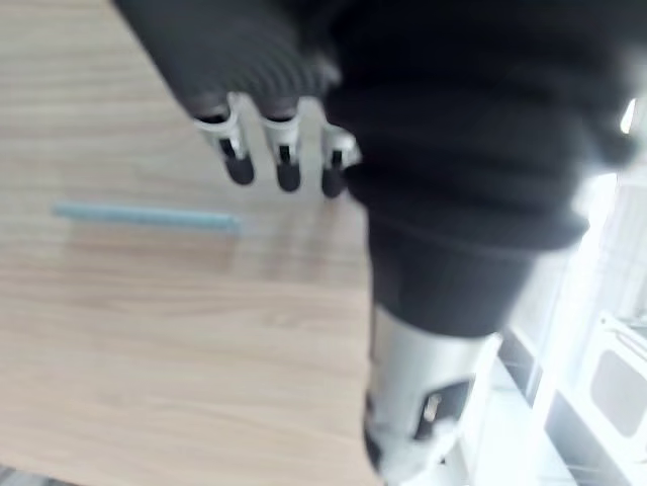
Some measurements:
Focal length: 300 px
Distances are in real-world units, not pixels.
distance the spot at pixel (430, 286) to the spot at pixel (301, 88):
7.4 cm
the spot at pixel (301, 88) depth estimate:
6.5 cm
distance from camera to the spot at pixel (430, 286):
10.6 cm
